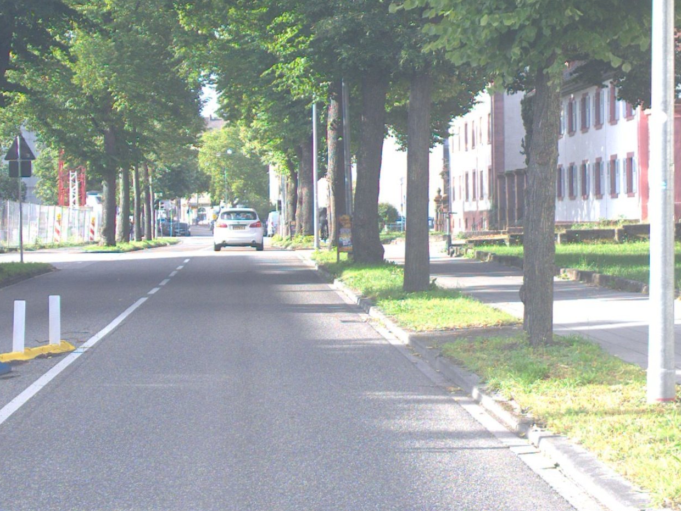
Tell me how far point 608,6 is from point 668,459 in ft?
23.7

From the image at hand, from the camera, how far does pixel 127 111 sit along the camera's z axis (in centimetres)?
7850

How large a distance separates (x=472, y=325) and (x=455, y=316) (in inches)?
39.6

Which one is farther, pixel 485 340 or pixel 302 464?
pixel 485 340

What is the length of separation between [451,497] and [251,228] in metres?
56.9

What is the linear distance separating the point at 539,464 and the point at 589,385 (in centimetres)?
333

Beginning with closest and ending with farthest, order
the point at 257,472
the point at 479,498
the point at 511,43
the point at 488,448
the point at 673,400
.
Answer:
the point at 479,498 → the point at 257,472 → the point at 488,448 → the point at 673,400 → the point at 511,43

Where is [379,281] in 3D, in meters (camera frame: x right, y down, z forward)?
(0.68, 0.45, 32.82)

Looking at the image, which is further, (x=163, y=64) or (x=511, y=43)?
(x=163, y=64)

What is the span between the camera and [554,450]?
11.8m

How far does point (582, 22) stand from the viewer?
16.7 meters

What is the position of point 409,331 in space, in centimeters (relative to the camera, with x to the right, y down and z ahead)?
(85, 93, 2310)

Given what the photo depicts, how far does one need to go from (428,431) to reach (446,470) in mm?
1816

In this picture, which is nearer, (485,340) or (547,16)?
(547,16)

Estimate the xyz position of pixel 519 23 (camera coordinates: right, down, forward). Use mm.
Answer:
(1624, -2084, 17023)

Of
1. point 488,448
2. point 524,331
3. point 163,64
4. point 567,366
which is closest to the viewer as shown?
point 488,448

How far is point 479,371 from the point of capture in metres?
16.4

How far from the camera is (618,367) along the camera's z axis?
606 inches

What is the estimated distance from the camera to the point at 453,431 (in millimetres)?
12905

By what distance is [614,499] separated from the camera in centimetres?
982

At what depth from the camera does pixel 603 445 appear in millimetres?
11344

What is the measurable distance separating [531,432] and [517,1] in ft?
19.4

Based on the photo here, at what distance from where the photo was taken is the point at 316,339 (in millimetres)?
21493
